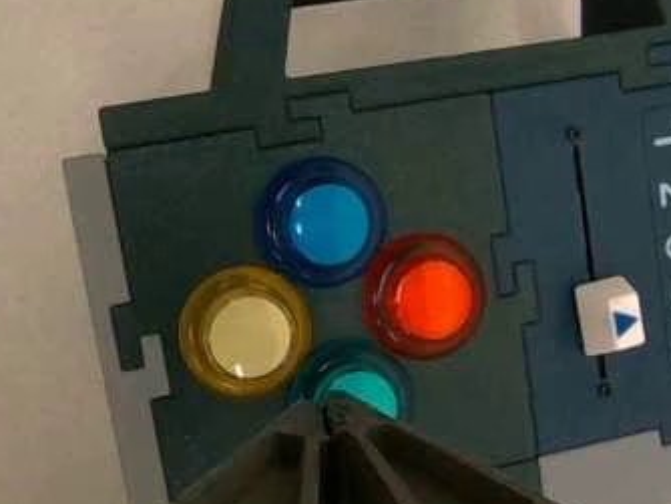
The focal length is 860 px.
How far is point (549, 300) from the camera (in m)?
0.229
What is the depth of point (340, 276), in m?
0.215
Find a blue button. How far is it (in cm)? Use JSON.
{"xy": [332, 213], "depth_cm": 20.7}
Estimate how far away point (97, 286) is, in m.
0.209
